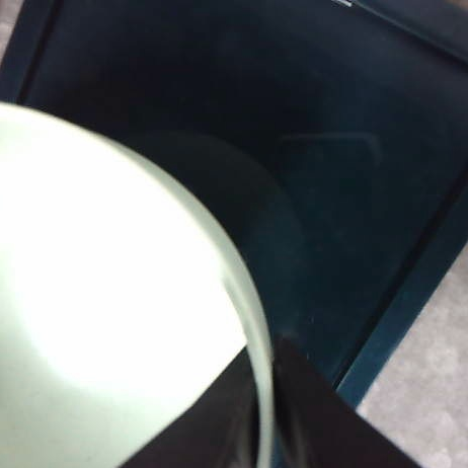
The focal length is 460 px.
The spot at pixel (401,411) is 0.000 m above the countertop.
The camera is 0.153 m above the countertop.
